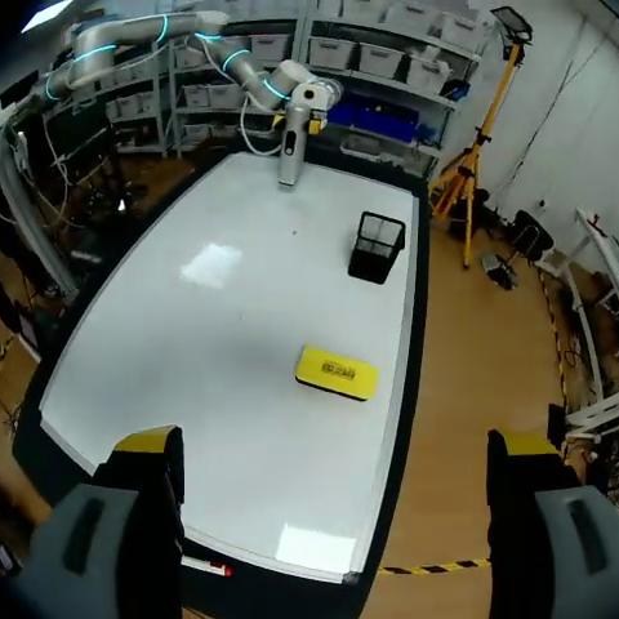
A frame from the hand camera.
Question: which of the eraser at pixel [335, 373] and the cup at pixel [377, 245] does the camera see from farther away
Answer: The cup.

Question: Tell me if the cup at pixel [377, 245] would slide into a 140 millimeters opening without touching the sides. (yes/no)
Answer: Yes.

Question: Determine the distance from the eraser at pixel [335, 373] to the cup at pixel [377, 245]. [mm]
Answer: 209 millimeters.

